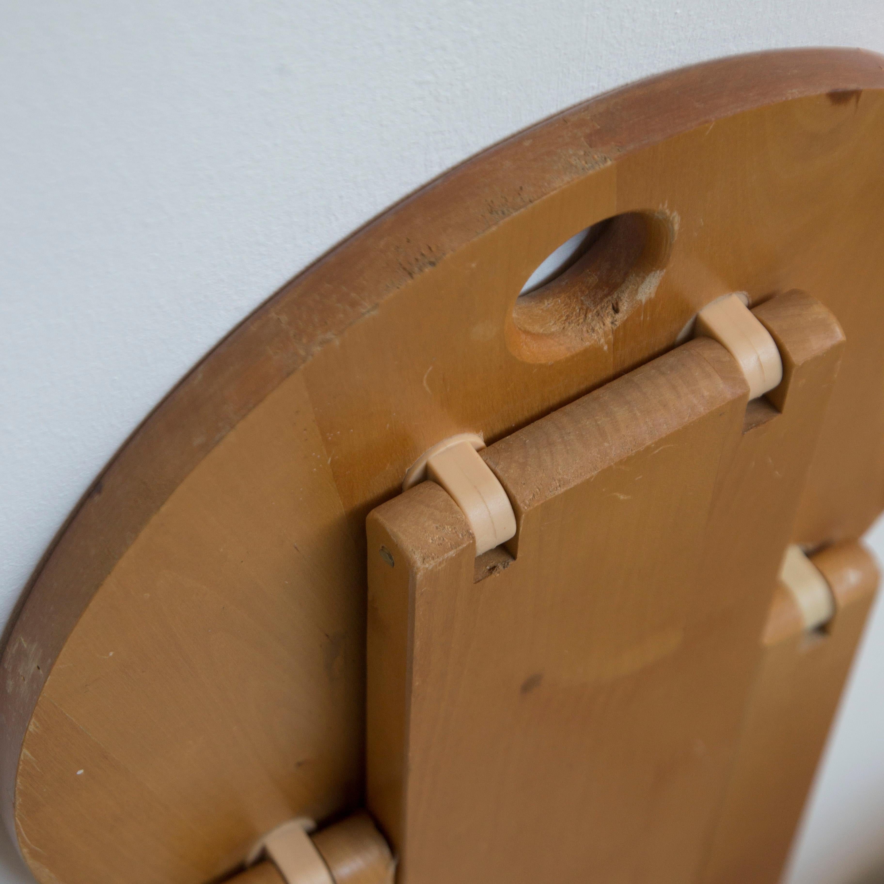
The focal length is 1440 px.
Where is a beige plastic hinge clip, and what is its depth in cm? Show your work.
Position in the image: (468, 487)
Endpoints: (434, 445), (508, 539)
Size in pixels = √((508 − 434)² + (539 − 445)²) = 120 px
Physical size ≈ 3.3 cm
Distance = focal length × physical size ÷ size in pixels = 1440 × 3.3 ÷ 120 = 39.6 cm
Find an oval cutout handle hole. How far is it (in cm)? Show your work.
Position in the image: (590, 286)
Endpoints: (512, 351), (671, 217)
Size in pixels = √((671 − 512)² + (351 − 217)²) = 208 px
Physical size ≈ 6.0 cm
Distance = focal length × physical size ÷ size in pixels = 1440 × 6.0 ÷ 208 = 41.5 cm
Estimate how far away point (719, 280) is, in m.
0.43
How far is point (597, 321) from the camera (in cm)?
41.6
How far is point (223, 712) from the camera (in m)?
0.42
